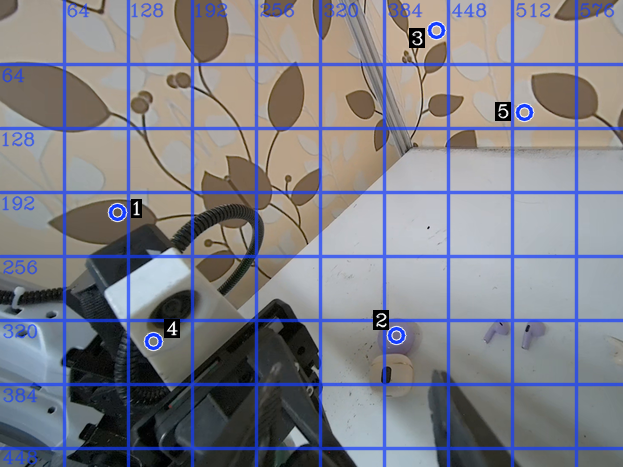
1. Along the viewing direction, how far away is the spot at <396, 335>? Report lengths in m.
0.368 m
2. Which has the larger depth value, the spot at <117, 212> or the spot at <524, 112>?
The spot at <117, 212>
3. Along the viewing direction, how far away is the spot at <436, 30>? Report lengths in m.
0.558 m
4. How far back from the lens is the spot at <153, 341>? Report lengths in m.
0.135 m
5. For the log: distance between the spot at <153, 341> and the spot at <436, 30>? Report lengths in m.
0.695 m
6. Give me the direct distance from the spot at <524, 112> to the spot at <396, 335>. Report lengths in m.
0.487 m
